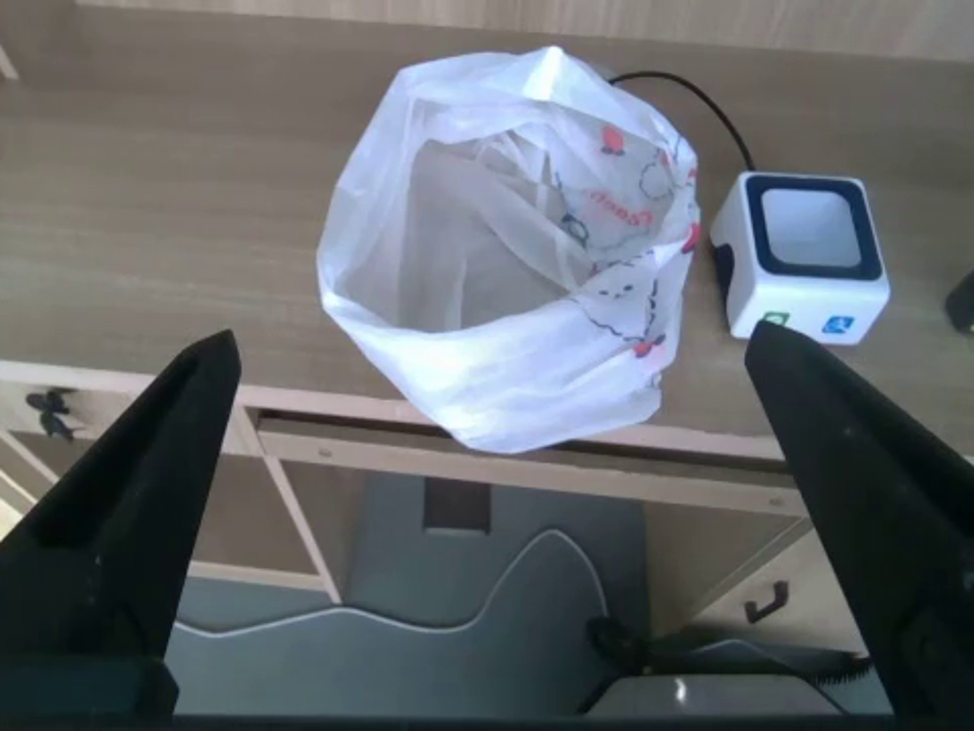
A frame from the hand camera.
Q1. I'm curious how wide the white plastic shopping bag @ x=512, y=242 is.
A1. roughly 253 mm

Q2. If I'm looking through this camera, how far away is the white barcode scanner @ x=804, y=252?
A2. roughly 469 mm

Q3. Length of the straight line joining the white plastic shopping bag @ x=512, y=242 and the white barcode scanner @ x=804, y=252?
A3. roughly 208 mm

